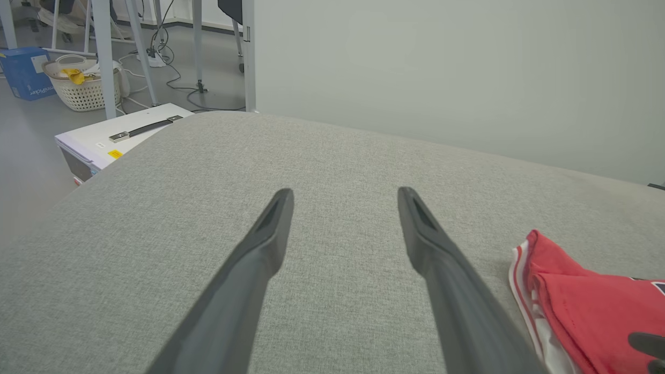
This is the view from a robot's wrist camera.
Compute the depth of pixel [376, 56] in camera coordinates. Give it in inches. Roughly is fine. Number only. 21
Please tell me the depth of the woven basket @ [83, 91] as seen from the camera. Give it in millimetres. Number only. 933
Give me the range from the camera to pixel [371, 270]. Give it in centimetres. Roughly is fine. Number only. 22
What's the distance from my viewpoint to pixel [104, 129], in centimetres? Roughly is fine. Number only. 64
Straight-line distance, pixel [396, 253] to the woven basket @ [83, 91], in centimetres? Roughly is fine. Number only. 127
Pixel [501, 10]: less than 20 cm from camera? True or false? false
